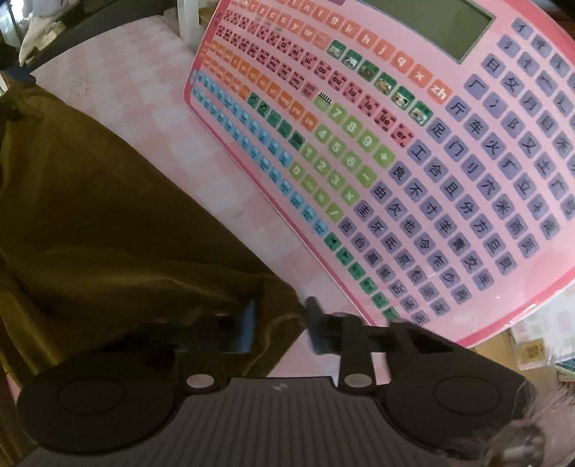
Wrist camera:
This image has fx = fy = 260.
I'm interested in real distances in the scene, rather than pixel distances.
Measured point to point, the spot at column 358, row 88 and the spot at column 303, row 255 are 11.7 centimetres apart.
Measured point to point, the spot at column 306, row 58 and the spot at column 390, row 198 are 10.0 centimetres apart.
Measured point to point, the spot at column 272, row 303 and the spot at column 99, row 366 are 10.1 centimetres apart.
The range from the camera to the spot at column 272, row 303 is 14.4 centimetres.
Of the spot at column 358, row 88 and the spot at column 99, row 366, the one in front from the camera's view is the spot at column 99, row 366.
